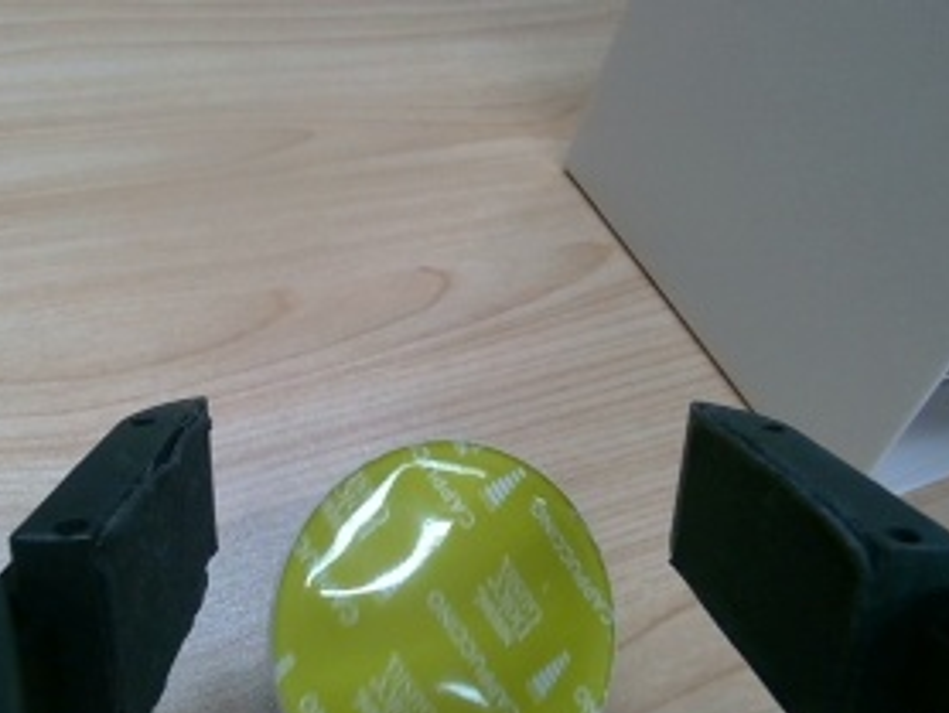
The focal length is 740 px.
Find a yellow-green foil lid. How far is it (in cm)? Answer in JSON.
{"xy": [445, 602], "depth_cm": 9.6}
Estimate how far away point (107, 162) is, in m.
0.20
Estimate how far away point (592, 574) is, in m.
0.10
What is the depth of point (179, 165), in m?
0.20
